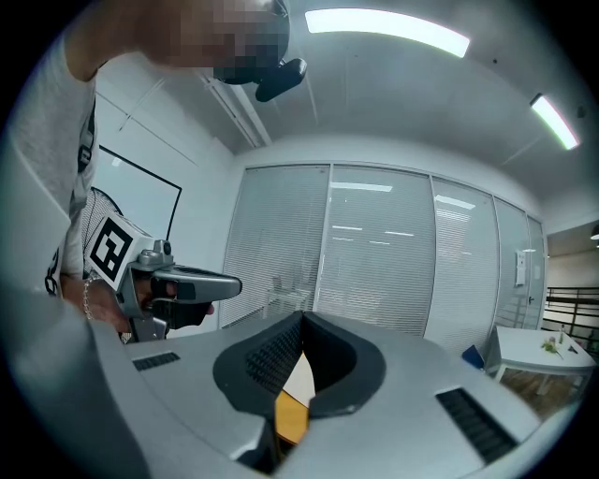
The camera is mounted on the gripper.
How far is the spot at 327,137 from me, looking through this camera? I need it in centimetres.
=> From the lens, the spot at 327,137 is about 163 centimetres away.
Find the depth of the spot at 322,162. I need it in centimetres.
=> From the lens, the spot at 322,162 is about 155 centimetres away.
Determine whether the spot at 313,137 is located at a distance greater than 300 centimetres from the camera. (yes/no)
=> no
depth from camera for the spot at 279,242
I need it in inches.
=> The spot at 279,242 lies at roughly 60 inches from the camera.
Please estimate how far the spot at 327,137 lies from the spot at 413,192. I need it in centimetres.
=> Between the spot at 327,137 and the spot at 413,192, the distance is 127 centimetres.
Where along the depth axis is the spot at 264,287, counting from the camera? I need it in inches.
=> The distance from the camera to the spot at 264,287 is 59 inches.
